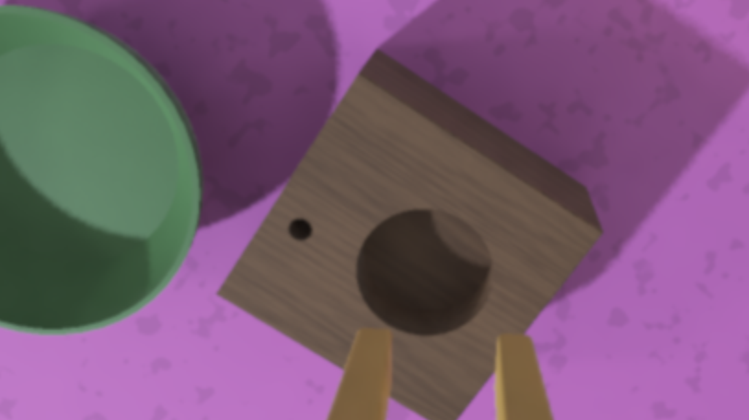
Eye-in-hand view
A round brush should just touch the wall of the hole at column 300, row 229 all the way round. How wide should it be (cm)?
0.6

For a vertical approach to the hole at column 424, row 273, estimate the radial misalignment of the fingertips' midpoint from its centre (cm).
2.3

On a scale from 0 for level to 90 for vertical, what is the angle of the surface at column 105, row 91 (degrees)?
0

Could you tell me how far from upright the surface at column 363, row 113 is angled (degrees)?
90

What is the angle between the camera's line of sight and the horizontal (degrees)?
69

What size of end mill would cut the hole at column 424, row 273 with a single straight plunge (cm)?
3.7

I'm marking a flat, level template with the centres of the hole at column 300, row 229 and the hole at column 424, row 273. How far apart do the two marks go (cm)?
3.5

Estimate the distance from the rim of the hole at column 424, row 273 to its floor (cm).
1.6

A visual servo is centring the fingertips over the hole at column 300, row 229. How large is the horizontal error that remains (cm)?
4.3

